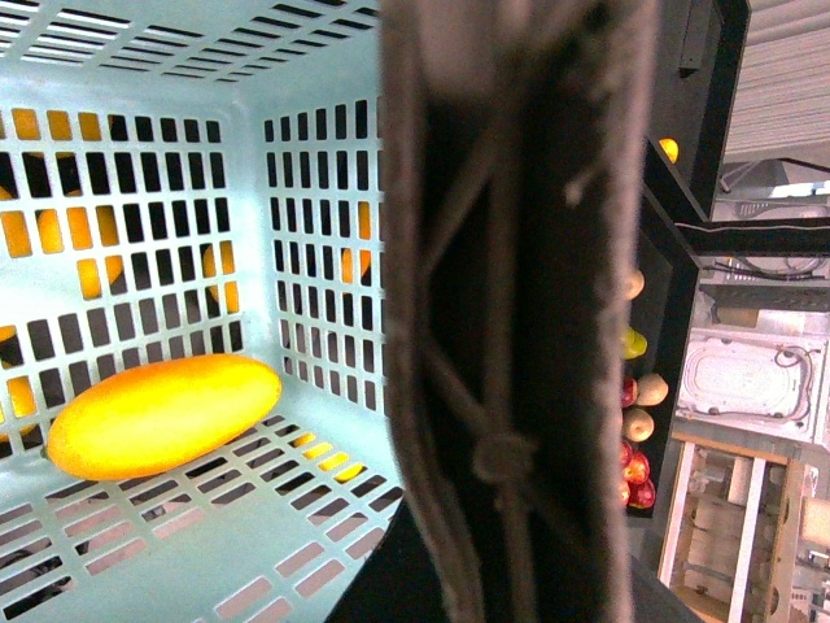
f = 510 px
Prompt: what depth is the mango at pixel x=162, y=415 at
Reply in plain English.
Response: 26 centimeters.

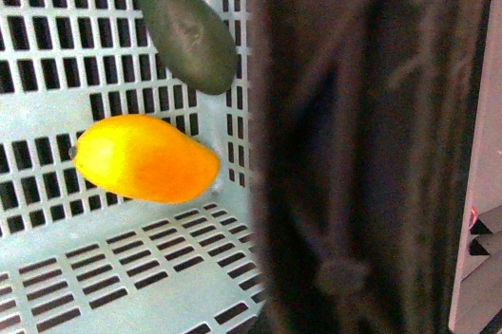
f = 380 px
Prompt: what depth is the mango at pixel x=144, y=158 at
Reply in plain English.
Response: 26 centimeters.

